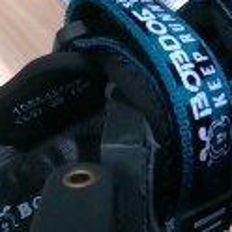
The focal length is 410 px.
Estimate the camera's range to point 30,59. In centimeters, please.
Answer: Approximately 42.1 cm
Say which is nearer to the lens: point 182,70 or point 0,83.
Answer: Point 182,70
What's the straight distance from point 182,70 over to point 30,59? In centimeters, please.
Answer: Approximately 36.0 cm
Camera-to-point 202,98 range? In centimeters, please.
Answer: Approximately 7.9 cm
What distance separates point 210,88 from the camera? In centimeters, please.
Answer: Approximately 8.0 cm
